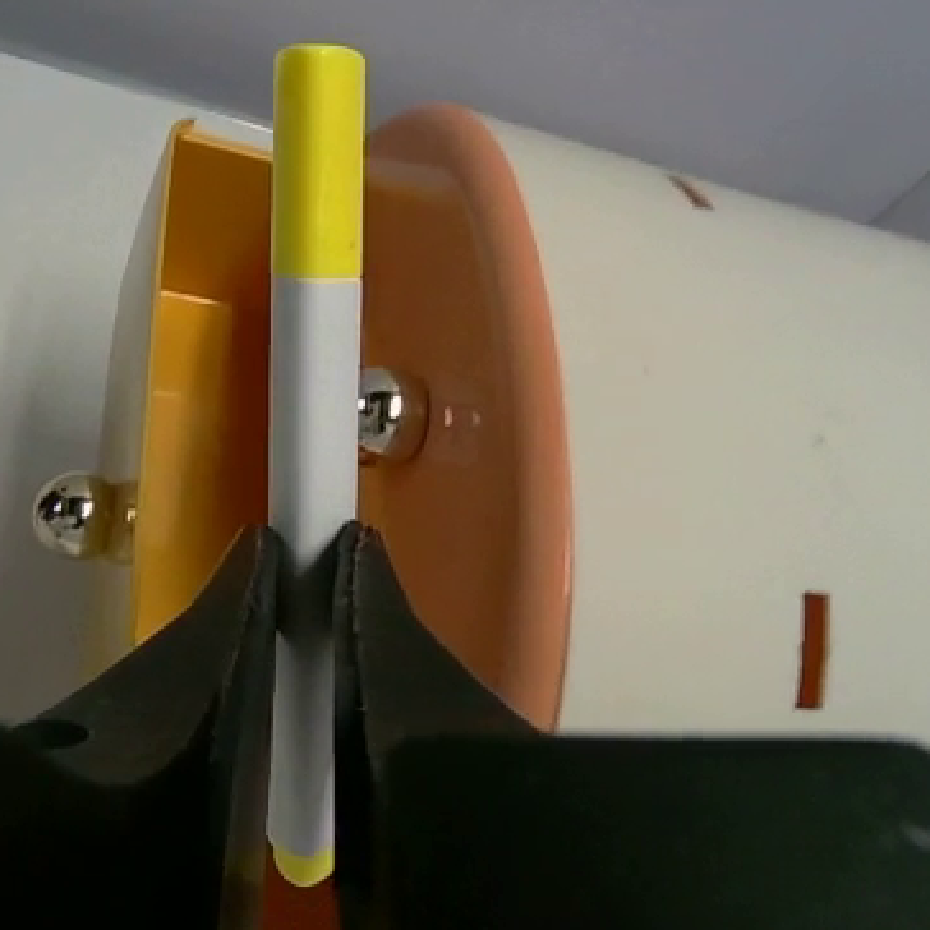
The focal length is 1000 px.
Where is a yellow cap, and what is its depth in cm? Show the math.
Location: (318, 159)
Opposite edges: (315, 279), (320, 47)
Span in pixels = √((320 − 315)² + (279 − 47)²) = 232 px
Physical span ≈ 3.0 cm
Distance = focal length × physical span / span in pixels = 1000 × 3.0 / 232 = 12.9 cm
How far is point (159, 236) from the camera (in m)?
0.265
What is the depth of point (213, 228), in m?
0.317
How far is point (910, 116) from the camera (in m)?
0.589
